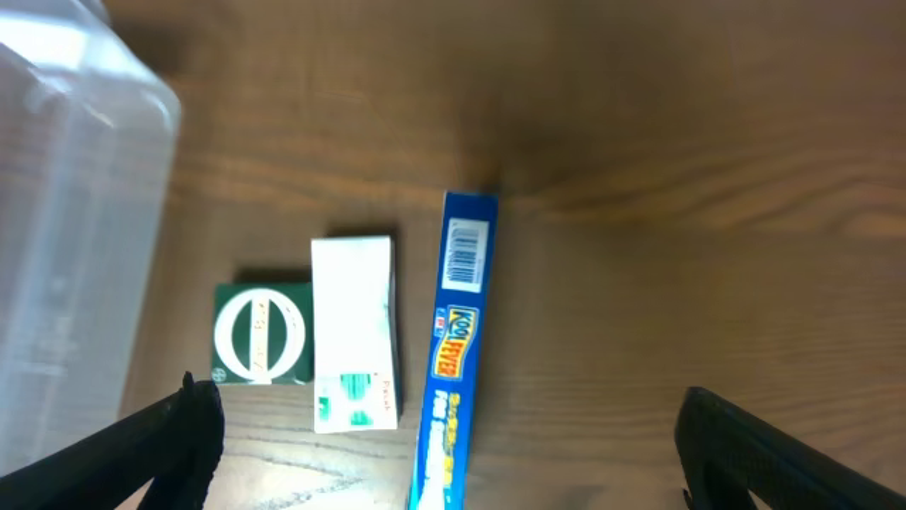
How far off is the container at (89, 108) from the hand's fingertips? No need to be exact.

Straight-line range from the fingertips to the container at (89, 108): 15 inches.

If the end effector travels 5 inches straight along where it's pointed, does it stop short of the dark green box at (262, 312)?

Yes

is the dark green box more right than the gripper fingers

No

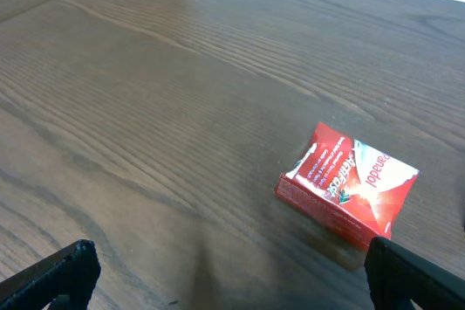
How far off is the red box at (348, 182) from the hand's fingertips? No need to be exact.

Straight-line range from the fingertips to the red box: 6 inches.

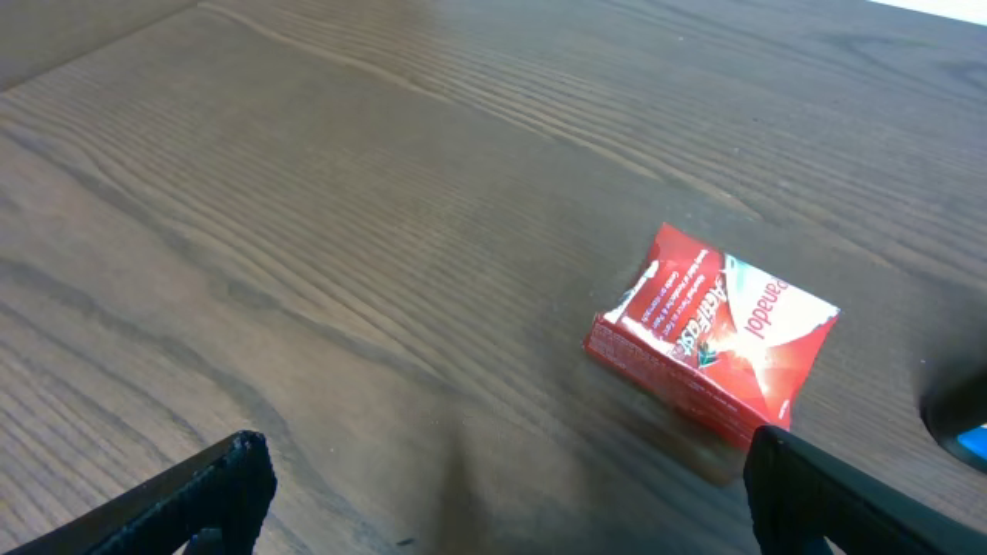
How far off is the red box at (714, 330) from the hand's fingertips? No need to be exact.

Straight-line range from the fingertips to the red box: 6 inches.

